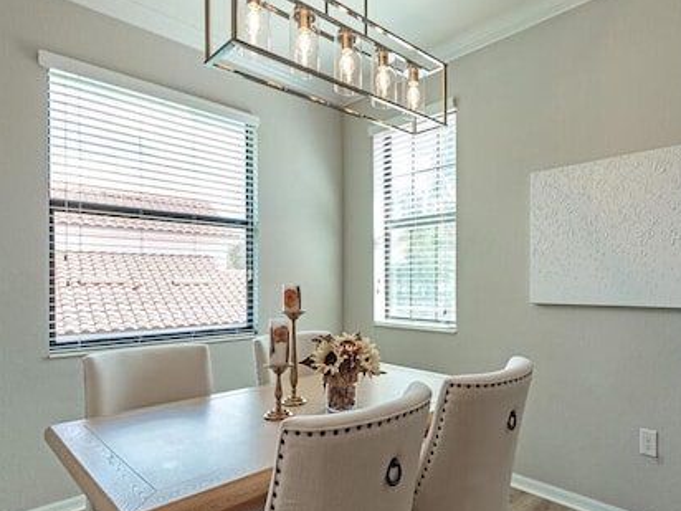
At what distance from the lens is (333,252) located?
3765 millimetres

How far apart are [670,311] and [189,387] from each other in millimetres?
2186

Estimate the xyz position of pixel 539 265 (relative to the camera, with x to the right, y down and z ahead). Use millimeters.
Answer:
(1099, 56, 2455)

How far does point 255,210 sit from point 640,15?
250 cm

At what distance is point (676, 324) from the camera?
1947mm

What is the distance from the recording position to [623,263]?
6.93ft

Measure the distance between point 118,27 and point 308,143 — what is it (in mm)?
1316

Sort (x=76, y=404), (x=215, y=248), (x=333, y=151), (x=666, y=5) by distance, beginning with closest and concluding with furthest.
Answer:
(x=666, y=5), (x=76, y=404), (x=215, y=248), (x=333, y=151)

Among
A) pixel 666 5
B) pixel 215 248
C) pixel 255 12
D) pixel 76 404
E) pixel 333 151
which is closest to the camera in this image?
pixel 255 12

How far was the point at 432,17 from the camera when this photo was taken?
110 inches

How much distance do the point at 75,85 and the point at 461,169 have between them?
2.18 m

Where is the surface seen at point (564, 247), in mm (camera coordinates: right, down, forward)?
(1188, -43, 2349)

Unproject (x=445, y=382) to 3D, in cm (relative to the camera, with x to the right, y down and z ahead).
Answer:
(29, 35, 125)

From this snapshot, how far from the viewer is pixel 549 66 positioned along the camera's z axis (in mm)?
2505

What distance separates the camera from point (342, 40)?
5.72 feet

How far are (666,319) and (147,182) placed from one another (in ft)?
9.49

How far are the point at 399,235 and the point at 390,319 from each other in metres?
0.63

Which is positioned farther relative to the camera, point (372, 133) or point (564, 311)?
point (372, 133)

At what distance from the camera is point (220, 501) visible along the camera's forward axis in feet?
3.63

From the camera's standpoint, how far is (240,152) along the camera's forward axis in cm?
334

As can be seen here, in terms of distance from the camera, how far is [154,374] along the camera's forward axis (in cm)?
204

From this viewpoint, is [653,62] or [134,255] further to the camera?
[134,255]

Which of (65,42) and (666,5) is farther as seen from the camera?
(65,42)
